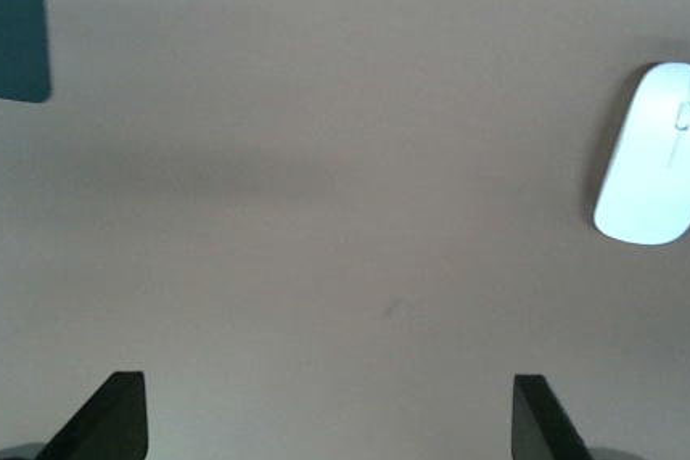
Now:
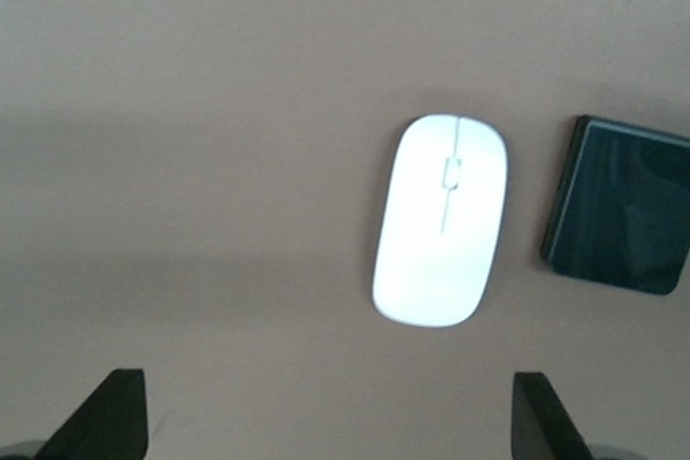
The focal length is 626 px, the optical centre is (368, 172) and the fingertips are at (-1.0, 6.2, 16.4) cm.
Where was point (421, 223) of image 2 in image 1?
[651, 158]
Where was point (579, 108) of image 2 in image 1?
out of view
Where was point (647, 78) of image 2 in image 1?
out of view
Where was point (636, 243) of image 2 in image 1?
out of view
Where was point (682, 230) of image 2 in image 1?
out of view
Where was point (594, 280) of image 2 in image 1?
out of view
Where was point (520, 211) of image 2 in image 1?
out of view
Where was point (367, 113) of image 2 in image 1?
[605, 57]
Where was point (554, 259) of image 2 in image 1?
out of view
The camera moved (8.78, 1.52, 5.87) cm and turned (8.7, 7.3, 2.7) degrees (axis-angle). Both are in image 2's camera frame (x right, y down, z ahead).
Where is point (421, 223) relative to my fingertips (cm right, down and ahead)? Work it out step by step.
Match in image 1: (651, 158)
Lens distortion: small
Corrected for the turn = (651, 158) rotated by (-8.7, -7.3, -2.7) degrees = (562, 241)
Disparity in x = 562 - 421 = 141 px
Pixels from centre = 562 - 368 = 194 px
Depth = (focal length · move right - pixels from centre · move ahead) / disparity = (626 · 8.78 - 194 · 5.87) / 141 = (5496.28 - 1138.78) / 141 = 4357.5 / 141 = 30.9 cm
Right of the camera = (x - centre x) · depth / focal length = (421 - 368) · 30.9 / 626 = 2.6 cm
Down from the camera = (y - centre y) · depth / focal length = (223 - 172) · 30.9 / 626 = 2.5 cm
Offset = (right, down, depth) - fingertips = (2.6, 2.5, 30.9) - (-1.0, 6.2, 16.4) = (3.6, -3.7, 14.5) cm
Would closing now pinch that exact spot? no
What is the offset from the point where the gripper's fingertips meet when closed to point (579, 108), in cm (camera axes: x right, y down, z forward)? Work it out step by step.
Match in image 1: out of view, so can't triangulate
Depth by eye ≈ 31.9 cm
Right of the camera = (x - centre x) · depth / focal length = (579 - 368) · 31.9 / 626 = 10.8 cm
Down from the camera = (y - centre y) · depth / focal length = (108 - 172) · 31.9 / 626 = -3.3 cm
Offset = (right, down, depth) - fingertips = (10.8, -3.3, 31.9) - (-1.0, 6.2, 16.4) = (11.8, -9.5, 15.5) cm
Would closing now pinch that exact spot? no
